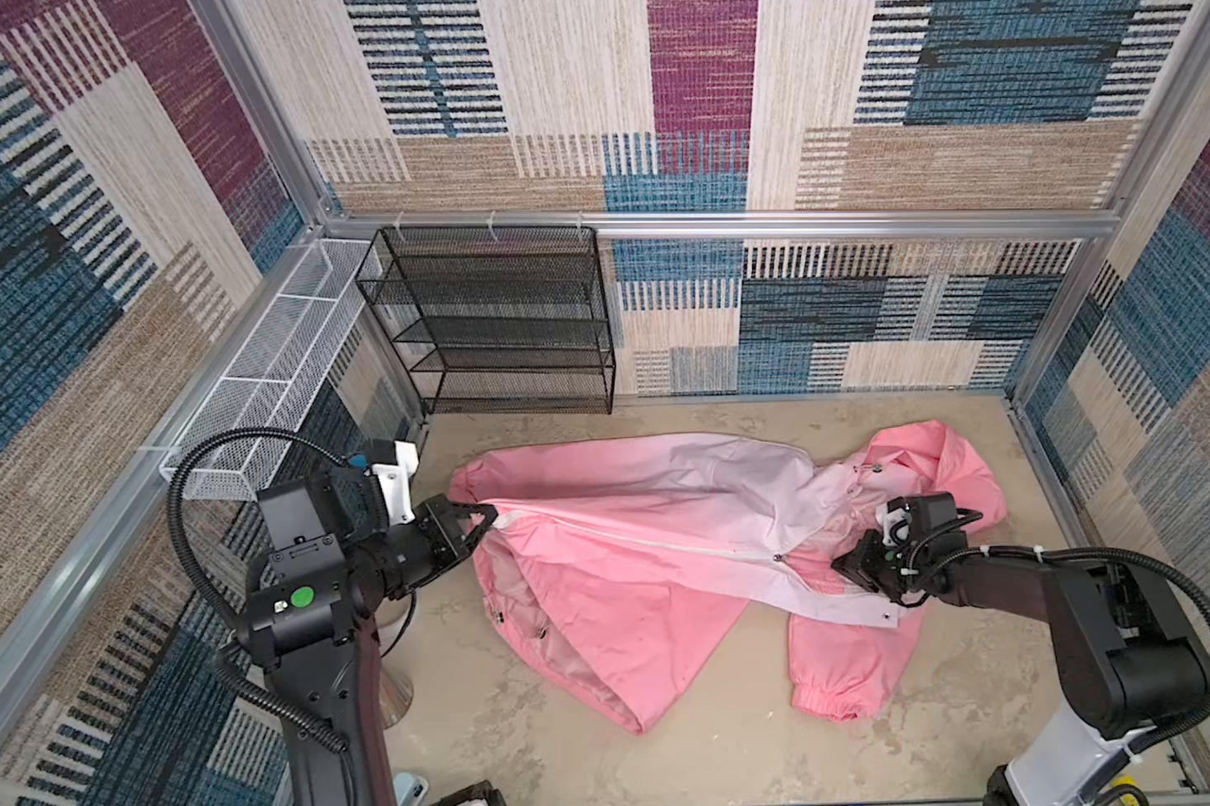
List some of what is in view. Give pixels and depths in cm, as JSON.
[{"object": "black wire shelf rack", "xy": [485, 320], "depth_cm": 111.9}]
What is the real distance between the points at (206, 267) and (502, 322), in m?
0.445
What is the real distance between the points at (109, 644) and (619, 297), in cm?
79.6
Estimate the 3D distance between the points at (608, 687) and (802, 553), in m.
0.337
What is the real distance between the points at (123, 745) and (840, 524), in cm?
87.1
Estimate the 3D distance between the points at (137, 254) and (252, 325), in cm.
14.1
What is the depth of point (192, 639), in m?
0.713
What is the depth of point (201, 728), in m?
0.724
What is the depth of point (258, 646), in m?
0.437
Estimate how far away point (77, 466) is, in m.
0.582
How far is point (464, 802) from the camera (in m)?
0.650
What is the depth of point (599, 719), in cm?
85.1
